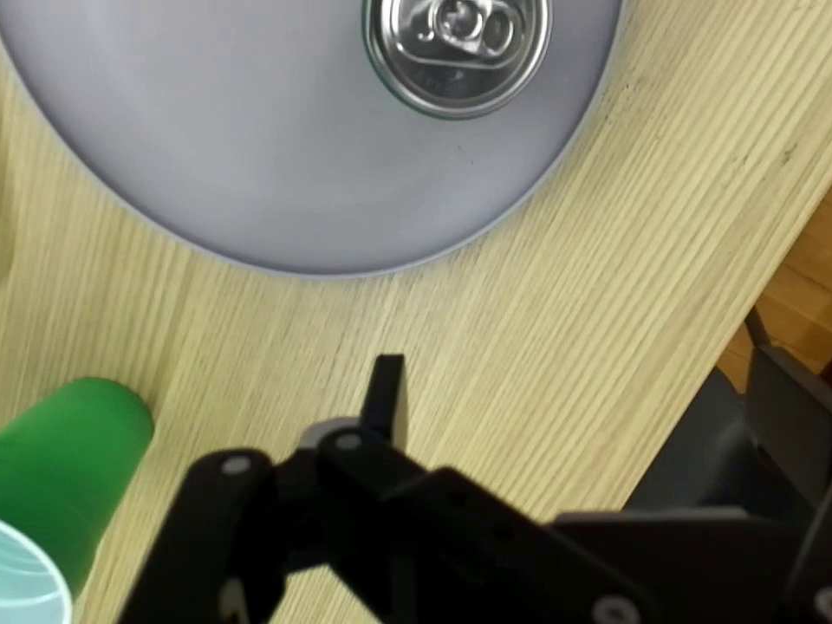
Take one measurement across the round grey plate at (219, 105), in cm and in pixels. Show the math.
True span ≈ 22.8 cm
Edge pixels: (61, 138), (571, 138)
Apparent span = 571 - 61 = 510 px
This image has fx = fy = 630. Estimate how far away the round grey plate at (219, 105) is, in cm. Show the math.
Depth = focal length × true span / apparent span = 630 × 22.8 / 510 = 28.2 cm
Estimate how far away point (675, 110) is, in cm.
29.3
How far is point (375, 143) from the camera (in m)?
0.295
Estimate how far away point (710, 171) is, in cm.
30.5
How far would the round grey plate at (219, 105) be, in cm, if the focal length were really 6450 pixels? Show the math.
Depth = focal length × true span / apparent span = 6450 × 22.8 / 510 = 288.4 cm
